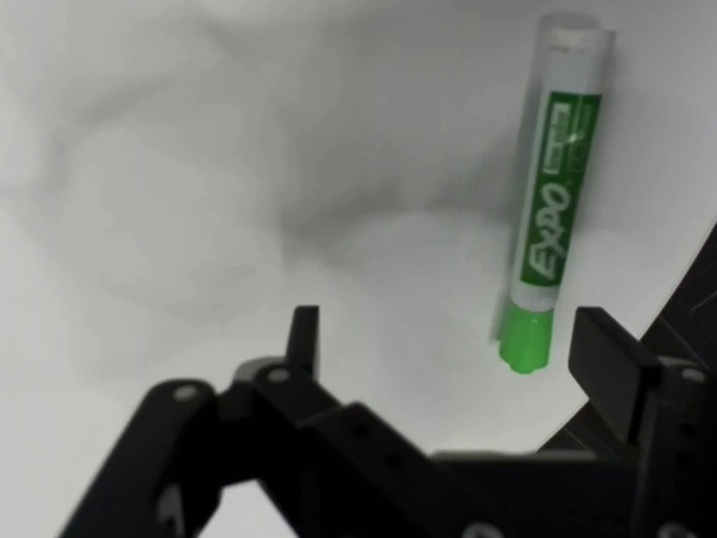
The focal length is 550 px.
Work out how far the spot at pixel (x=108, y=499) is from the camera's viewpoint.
It's 83 mm away.
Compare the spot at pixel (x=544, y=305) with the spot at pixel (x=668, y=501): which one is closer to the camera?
The spot at pixel (x=668, y=501) is closer.
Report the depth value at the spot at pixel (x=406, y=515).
Approximately 73 mm.
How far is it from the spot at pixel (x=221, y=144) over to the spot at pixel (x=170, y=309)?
They're about 68 mm apart.
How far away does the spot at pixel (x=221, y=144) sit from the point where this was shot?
182 mm or so.
